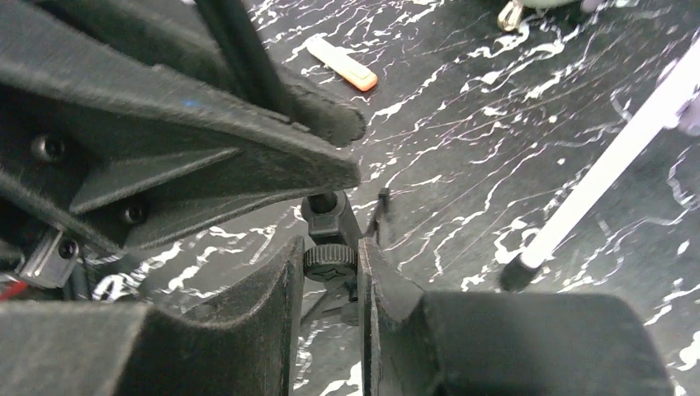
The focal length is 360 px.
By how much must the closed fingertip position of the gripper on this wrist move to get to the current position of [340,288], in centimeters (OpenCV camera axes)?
(0.2, 3.1, 5.3)

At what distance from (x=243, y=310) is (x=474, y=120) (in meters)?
0.327

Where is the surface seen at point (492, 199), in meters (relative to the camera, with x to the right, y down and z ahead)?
(0.119, -0.002, 0.301)

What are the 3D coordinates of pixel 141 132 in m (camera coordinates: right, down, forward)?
(-0.053, -0.018, 0.090)

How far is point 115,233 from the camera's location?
4.22 inches

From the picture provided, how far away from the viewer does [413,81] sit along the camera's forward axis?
394 mm

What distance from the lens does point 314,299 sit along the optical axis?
0.290 meters

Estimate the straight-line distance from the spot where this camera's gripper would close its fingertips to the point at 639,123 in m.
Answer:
0.165

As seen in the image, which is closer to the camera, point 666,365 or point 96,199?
point 96,199

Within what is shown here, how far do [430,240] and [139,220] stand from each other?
22.6 centimetres

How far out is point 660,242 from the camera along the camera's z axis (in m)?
0.256

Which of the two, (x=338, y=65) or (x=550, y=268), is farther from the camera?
(x=338, y=65)

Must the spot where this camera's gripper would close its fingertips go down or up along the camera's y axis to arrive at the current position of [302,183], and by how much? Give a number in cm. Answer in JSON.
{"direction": "up", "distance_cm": 2.3}

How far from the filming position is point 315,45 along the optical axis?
1.470 ft

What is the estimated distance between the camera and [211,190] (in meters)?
0.110

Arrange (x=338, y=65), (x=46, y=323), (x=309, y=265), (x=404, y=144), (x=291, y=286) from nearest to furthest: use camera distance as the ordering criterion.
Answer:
(x=46, y=323) < (x=291, y=286) < (x=309, y=265) < (x=404, y=144) < (x=338, y=65)

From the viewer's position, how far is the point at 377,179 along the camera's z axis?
0.337 metres

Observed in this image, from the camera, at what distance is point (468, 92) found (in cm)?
36.8

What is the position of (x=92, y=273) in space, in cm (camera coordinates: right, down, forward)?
(-25.6, 7.1, 35.2)

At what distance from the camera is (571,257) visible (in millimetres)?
264

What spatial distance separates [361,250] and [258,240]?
226 mm

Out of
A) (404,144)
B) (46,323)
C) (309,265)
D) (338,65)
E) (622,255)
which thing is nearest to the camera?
(46,323)

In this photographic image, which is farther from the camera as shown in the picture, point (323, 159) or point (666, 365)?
point (666, 365)

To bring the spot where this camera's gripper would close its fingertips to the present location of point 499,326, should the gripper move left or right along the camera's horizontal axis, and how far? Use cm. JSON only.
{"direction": "right", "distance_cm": 2.1}

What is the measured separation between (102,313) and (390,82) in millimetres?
400

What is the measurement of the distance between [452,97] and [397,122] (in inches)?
2.49

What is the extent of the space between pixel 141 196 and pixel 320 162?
59 millimetres
